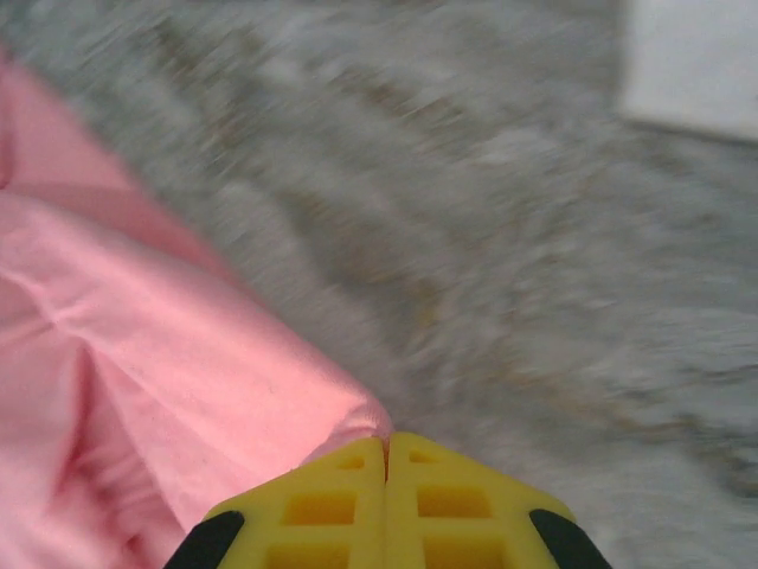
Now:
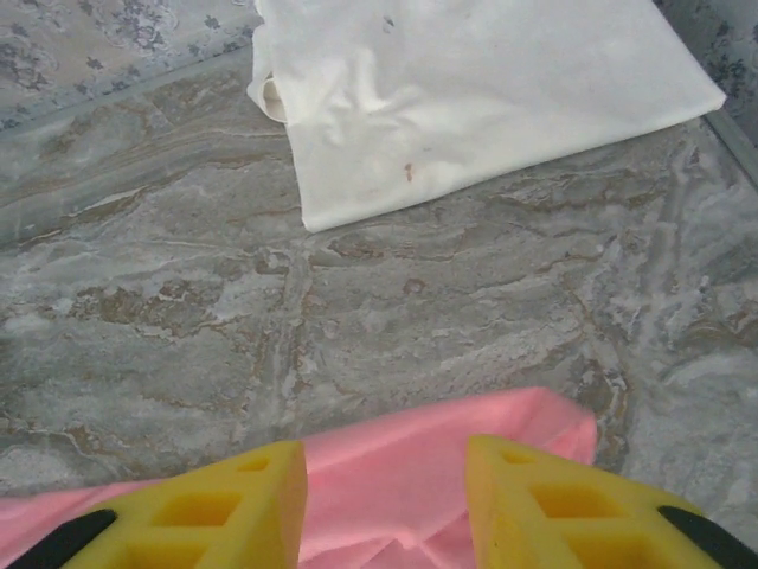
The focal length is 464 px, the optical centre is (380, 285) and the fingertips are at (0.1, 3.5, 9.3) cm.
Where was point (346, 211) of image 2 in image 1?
[674, 110]
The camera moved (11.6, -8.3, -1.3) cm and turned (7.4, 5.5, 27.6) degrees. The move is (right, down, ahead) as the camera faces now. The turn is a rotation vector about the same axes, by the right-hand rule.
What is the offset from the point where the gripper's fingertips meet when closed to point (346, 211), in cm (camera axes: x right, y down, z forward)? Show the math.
Match in image 1: (674, 110)
Lens distortion: small
Corrected for the turn = (674, 110) rotated by (-7.4, -5.5, -27.6) degrees = (515, 86)
Parallax in x = 515 - 346 = 169 px
Pixels from centre = 515 - 380 = 135 px
Depth = (focal length * move right - pixels from centre * move ahead) / parallax = (464 * 11.6 - 135 * (-1.3)) / 169 = (5382.4 - (-175.5)) / 169 = 5557.9 / 169 = 32.9 cm
Right of the camera = (x - centre x) * depth / focal length = (346 - 380) * 32.9 / 464 = -2.4 cm
Down from the camera = (y - centre y) * depth / focal length = (211 - 285) * 32.9 / 464 = -5.2 cm
From the fingertips = (right, down, depth) - fingertips = (-2.4, -5.2, 32.9) - (0.1, 3.5, 9.3) = (-2.5, -8.7, 23.6) cm
Between the fingers? no
